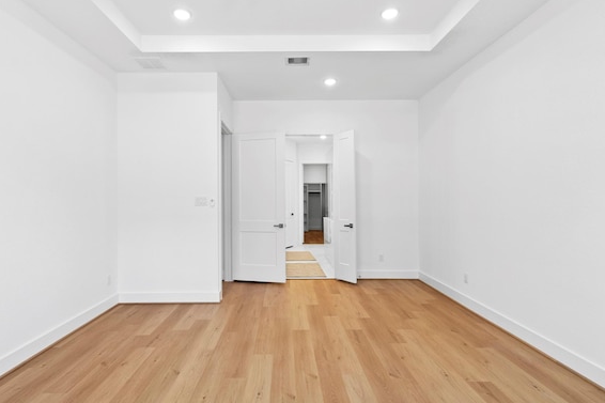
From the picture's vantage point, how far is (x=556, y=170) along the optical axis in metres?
2.53

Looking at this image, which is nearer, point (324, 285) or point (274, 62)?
point (274, 62)

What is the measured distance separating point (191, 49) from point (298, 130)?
2.17 m

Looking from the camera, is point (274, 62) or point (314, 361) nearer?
point (314, 361)

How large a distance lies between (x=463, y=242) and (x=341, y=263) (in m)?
1.80

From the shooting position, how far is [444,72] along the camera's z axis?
13.2 ft

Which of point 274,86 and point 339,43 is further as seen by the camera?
point 274,86

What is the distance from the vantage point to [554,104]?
2.56 m

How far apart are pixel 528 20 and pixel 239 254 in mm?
4265

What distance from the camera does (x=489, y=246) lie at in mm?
3329

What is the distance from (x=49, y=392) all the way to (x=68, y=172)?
6.09 ft

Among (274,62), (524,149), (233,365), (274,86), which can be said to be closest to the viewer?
(233,365)

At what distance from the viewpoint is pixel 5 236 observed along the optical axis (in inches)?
86.3

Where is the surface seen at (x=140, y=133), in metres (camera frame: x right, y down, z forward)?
(-1.99, -0.84, 3.75)

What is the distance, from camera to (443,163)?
4.30 metres

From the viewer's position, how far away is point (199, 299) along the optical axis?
12.3 ft

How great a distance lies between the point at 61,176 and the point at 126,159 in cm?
100

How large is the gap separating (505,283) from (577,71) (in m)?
1.88

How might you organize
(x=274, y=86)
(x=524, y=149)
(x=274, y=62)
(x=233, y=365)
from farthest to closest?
(x=274, y=86)
(x=274, y=62)
(x=524, y=149)
(x=233, y=365)

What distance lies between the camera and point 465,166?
3.77 meters

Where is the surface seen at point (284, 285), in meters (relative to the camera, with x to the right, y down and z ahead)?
(-0.27, 1.24, 4.58)

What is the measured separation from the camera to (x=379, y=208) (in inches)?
201

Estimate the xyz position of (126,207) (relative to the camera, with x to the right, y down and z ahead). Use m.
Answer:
(-2.15, 0.08, 3.71)
